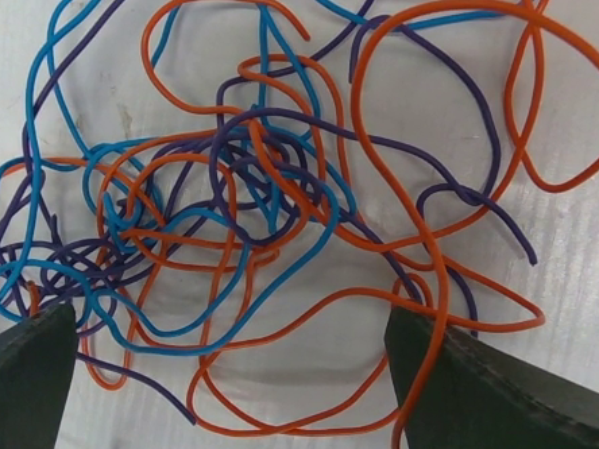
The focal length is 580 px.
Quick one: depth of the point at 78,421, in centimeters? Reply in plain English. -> The point at 78,421 appears at a camera distance of 18.3 cm.
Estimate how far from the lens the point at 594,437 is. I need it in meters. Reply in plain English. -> Along the camera's viewing axis, the point at 594,437 is 0.069 m out.
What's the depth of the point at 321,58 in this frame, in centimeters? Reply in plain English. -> Along the camera's viewing axis, the point at 321,58 is 16.6 cm out.
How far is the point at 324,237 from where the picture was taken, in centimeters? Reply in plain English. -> Relative to the camera, the point at 324,237 sits at a depth of 13.6 cm.
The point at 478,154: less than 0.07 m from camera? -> no
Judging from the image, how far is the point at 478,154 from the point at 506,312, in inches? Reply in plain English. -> The direct distance between the point at 478,154 and the point at 506,312 works out to 1.7 in.
